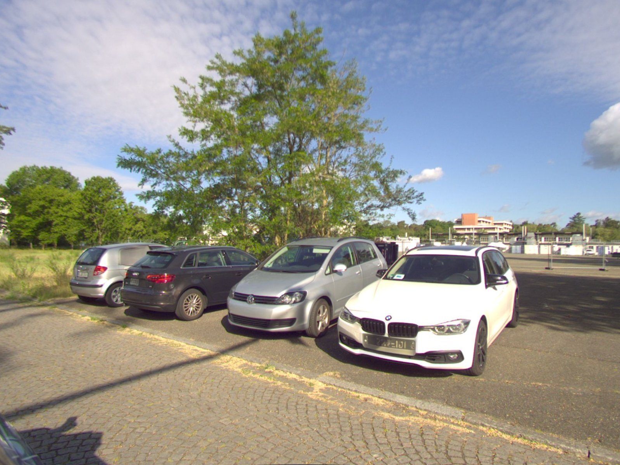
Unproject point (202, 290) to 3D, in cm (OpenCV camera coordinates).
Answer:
(-221, 115, 790)

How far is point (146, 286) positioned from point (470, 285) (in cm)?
568

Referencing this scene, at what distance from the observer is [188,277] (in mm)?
7488

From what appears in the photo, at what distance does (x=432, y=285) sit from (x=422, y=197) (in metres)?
12.3

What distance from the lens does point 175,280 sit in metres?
7.24

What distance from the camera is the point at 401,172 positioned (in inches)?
748

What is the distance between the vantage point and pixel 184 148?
16.1m

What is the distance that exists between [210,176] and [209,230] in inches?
114

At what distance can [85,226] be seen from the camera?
5769cm

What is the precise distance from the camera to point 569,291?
10.9 m

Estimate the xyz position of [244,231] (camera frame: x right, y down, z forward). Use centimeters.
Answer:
(-238, -4, 1411)

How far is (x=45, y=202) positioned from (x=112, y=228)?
21.8m

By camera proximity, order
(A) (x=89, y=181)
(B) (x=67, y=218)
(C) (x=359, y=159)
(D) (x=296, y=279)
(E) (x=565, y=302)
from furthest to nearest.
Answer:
(B) (x=67, y=218)
(A) (x=89, y=181)
(C) (x=359, y=159)
(E) (x=565, y=302)
(D) (x=296, y=279)

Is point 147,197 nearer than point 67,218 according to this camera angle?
Yes

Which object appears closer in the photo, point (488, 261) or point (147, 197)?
point (488, 261)

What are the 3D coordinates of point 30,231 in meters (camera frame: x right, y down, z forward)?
(-46.74, -0.22, 64.02)

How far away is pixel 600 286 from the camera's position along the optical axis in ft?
39.8

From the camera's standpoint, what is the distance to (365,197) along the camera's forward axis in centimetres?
1788

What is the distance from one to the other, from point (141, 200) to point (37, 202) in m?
67.9

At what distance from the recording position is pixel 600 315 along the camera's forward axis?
7.67 meters

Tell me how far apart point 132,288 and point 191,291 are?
1.14 metres

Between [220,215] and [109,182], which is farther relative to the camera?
[109,182]

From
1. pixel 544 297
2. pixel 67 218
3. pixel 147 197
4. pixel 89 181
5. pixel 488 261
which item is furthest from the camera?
pixel 67 218
